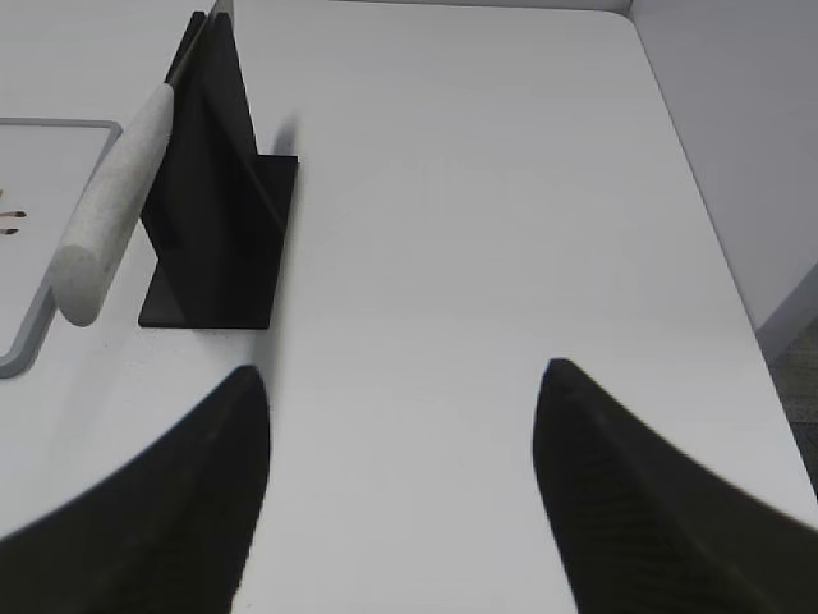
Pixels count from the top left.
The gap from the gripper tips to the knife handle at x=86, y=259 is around sixteen centimetres.
